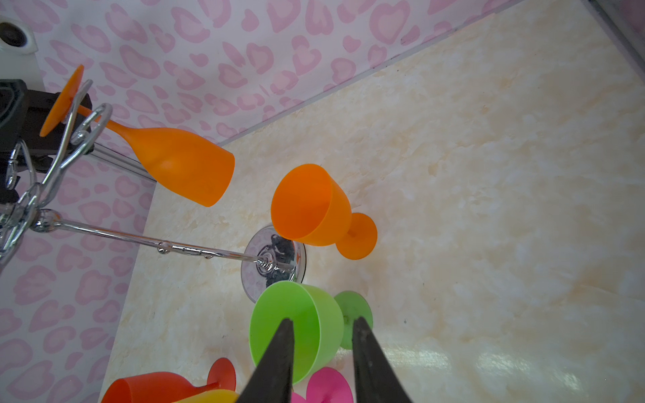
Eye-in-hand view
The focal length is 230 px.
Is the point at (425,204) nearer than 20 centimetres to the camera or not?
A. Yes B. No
B. No

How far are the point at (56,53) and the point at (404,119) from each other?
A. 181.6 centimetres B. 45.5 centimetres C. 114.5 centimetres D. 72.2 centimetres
D. 72.2 centimetres

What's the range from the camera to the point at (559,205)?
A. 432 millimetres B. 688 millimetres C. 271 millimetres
C. 271 millimetres

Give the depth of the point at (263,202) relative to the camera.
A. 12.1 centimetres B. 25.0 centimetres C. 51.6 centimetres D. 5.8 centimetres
C. 51.6 centimetres

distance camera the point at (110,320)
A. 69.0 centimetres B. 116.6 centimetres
A. 69.0 centimetres

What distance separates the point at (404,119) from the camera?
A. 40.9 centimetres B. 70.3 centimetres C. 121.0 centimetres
A. 40.9 centimetres

